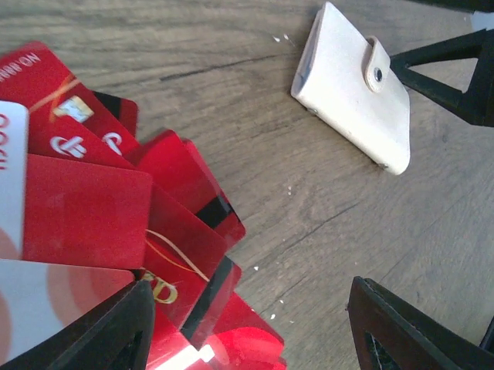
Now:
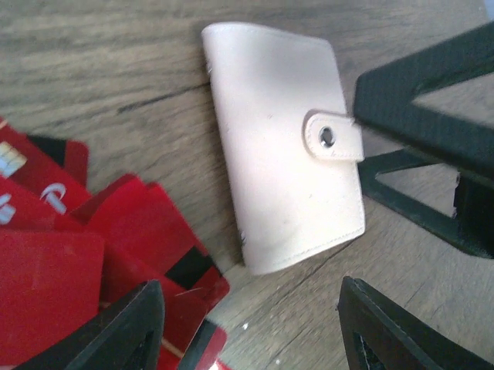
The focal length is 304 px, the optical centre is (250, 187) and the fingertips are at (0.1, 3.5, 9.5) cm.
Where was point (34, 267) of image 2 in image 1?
[100, 192]
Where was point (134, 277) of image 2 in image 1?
[172, 213]
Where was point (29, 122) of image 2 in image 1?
[94, 82]
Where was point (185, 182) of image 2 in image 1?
[211, 143]
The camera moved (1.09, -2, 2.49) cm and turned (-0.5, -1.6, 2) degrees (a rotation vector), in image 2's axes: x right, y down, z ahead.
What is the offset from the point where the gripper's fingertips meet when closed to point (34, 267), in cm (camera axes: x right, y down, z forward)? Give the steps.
In image 1: (100, 192)
Lens distortion: small
Without the rotation = (100, 192) rotated by (0.5, 1.6, -2) degrees = (111, 194)
Shift in x = 111 - 34 = 77 px
Pixels from centre = 111 - 250 = -139 px
Depth = (focal length * move right - pixels from centre * move ahead) / shift = (304 * 1.09 - (-139) * 2.49) / 77 = (331.36 - (-346.11)) / 77 = 677.47 / 77 = 8.8 cm
Right of the camera = (x - centre x) * depth / focal length = (34 - 250) * 8.8 / 304 = -6.3 cm
Down from the camera = (y - centre y) * depth / focal length = (267 - 187) * 8.8 / 304 = 2.3 cm
Offset = (right, down, depth) - fingertips = (-6.3, 2.3, 8.8) - (0.1, 3.5, 9.5) = (-6.4, -1.2, -0.7) cm
Between the fingers? no
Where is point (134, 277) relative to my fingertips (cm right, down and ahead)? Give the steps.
In image 1: (172, 213)
Lens distortion: small
Without the rotation = (172, 213) rotated by (0.5, 1.6, -2) degrees = (182, 213)
Shift in y = 213 - 277 = -64 px
Pixels from centre = 213 - 187 = 26 px
Depth = (focal length * move down - pixels from centre * move ahead) / shift = (304 * (-2) - 26 * 2.49) / (-64) = (-608 - 64.74) / (-64) = -672.74 / (-64) = 10.5 cm
Right of the camera = (x - centre x) * depth / focal length = (134 - 250) * 10.5 / 304 = -4.0 cm
Down from the camera = (y - centre y) * depth / focal length = (277 - 187) * 10.5 / 304 = 3.1 cm
Offset = (right, down, depth) - fingertips = (-4.0, 3.1, 10.5) - (0.1, 3.5, 9.5) = (-4.1, -0.4, 1.0) cm
Between the fingers? maybe
